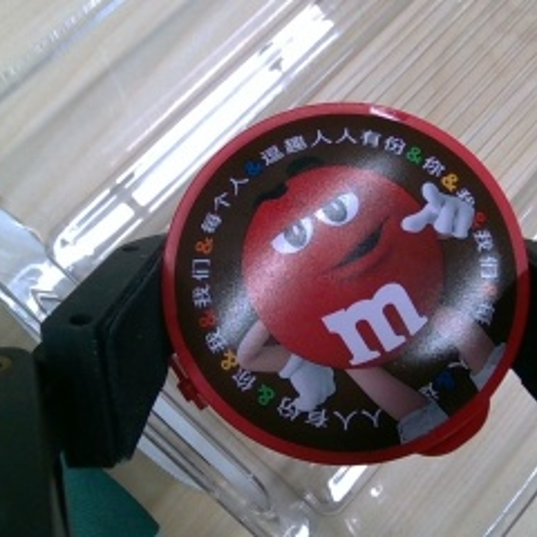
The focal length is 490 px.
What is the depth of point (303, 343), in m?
0.074
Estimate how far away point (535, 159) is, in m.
0.214
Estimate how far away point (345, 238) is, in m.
0.075
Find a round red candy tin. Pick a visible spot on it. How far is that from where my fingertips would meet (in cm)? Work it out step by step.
Where the fingertips would meet: at (350, 277), depth ≈ 11.2 cm
Round red candy tin: at (347, 258), depth ≈ 7.5 cm
Forward = object depth - fingertip depth = 7.5 - 11.2 = -3.7 cm
Right of the fingertips ≈ -0.4 cm
Down from the fingertips ≈ -0.4 cm
Distance = sqrt(forward^2 + right^2 + down^2) = sqrt((-3.7)^2 + (-0.4)^2 + (-0.4)^2) = 3.7 cm
